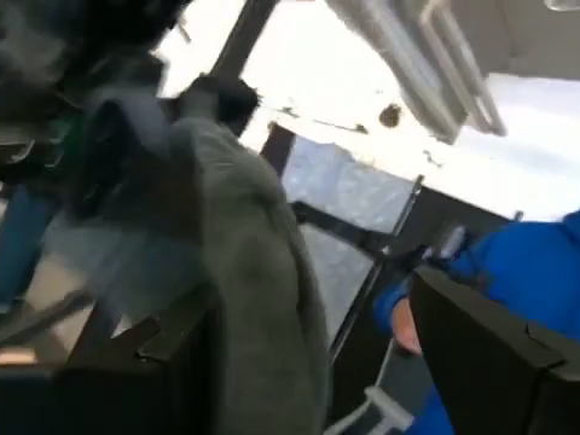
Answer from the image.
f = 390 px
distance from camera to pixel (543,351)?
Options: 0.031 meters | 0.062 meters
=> 0.062 meters
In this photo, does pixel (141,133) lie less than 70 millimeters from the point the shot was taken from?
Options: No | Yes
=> No
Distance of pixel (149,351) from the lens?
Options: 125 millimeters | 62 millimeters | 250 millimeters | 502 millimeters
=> 62 millimeters
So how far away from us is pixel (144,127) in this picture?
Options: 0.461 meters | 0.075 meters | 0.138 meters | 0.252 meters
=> 0.138 meters
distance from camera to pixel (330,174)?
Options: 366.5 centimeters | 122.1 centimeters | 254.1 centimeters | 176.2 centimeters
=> 254.1 centimeters
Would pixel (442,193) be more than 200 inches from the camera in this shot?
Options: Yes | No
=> No
